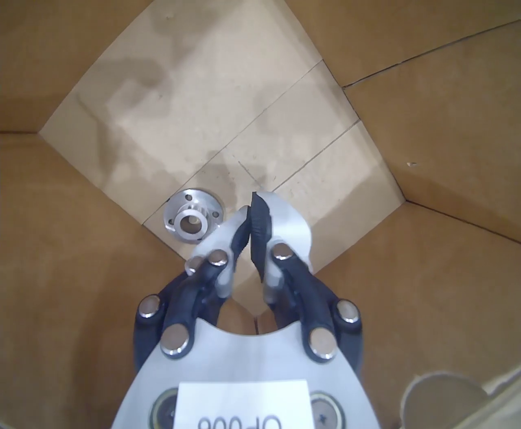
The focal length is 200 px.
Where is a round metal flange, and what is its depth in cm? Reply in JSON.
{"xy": [192, 213], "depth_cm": 18.0}
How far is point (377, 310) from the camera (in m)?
0.155
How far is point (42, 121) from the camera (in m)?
0.143
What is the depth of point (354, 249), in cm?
21.3
